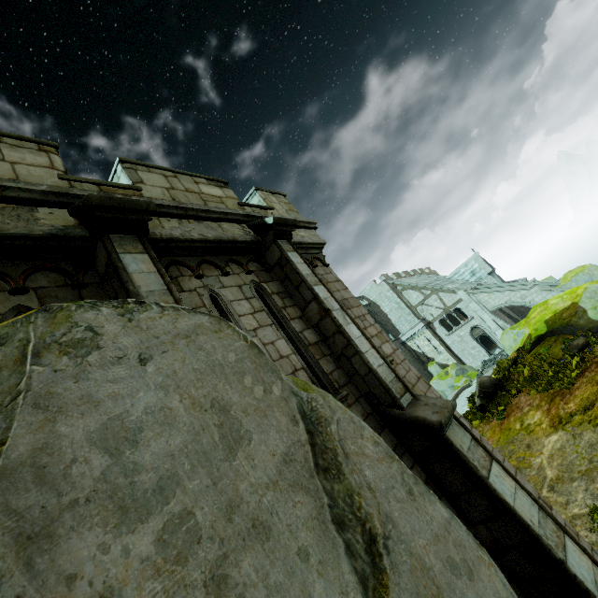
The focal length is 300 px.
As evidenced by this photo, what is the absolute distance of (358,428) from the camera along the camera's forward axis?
217cm

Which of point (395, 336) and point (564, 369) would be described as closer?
point (564, 369)

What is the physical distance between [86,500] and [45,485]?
6.1 inches

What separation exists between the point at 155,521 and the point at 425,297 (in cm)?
3571

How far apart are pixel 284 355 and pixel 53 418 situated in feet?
11.8

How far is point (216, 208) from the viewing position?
5734 mm

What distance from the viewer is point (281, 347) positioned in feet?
15.8

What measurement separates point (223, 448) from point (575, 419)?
38.4 feet

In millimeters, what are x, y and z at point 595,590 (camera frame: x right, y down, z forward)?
(3614, 3546, 3643)

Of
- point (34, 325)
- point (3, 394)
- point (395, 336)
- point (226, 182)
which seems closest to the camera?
point (3, 394)

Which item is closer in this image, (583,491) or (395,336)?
(583,491)

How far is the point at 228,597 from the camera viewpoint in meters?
1.16

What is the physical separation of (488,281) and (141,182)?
43.0 m

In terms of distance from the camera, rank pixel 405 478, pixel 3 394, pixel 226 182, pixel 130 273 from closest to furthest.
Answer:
pixel 3 394, pixel 405 478, pixel 130 273, pixel 226 182

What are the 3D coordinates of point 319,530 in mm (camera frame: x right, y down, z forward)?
(104, 1197, 1548)

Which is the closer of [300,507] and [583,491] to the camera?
[300,507]

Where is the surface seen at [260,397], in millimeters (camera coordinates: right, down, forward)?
(-243, 618, 1875)

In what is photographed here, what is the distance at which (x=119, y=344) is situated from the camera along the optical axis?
5.21ft

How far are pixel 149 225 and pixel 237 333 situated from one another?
337cm

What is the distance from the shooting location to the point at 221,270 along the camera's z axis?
203 inches

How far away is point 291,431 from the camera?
1.86 m

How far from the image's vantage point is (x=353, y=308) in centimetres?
702

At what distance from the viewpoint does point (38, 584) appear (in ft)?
3.11
